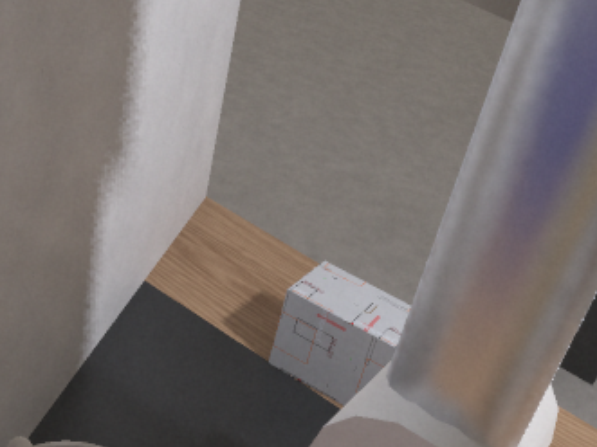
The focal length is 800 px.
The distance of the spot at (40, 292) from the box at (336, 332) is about 0.23 meters.
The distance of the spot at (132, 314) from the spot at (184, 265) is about 0.10 meters.
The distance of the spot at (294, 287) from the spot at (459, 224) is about 0.34 meters.
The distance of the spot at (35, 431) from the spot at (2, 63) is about 0.30 meters.
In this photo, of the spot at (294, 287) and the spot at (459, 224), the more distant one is the spot at (294, 287).
